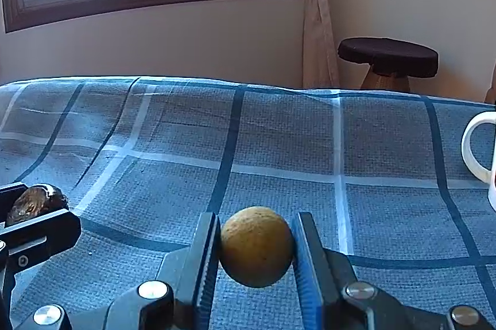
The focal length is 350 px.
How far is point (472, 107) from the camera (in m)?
0.34
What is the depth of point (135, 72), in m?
1.42
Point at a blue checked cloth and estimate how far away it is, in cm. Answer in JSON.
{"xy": [294, 157], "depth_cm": 33.2}
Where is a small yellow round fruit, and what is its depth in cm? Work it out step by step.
Position in the image: (255, 252)
Edges: (221, 244), (293, 249)
Size in pixels = sqrt((293 - 221)^2 + (249 - 244)^2) = 72 px
Real size ≈ 2.2 cm
Distance from the camera = focal length * real size / size in pixels = 350 * 2.2 / 72 = 10.7 cm
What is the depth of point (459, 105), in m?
0.34
